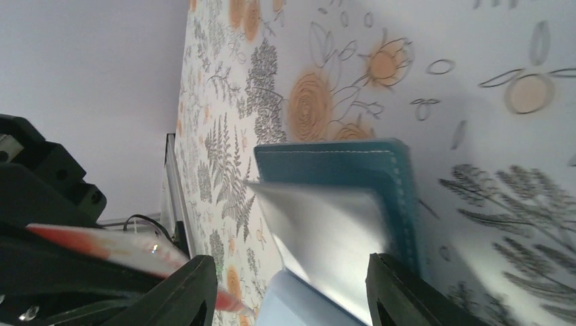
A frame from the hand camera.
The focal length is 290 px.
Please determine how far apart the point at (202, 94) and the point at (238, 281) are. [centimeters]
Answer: 21.8 centimetres.
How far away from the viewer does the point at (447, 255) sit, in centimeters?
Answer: 8.8 centimetres.
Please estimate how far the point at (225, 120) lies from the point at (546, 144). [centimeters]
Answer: 24.2 centimetres.
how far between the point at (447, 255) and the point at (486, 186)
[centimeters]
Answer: 2.4 centimetres.
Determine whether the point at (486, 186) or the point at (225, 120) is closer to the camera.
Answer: The point at (486, 186).
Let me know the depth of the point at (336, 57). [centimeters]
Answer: 13.1 centimetres.
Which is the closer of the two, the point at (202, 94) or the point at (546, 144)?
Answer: The point at (546, 144).
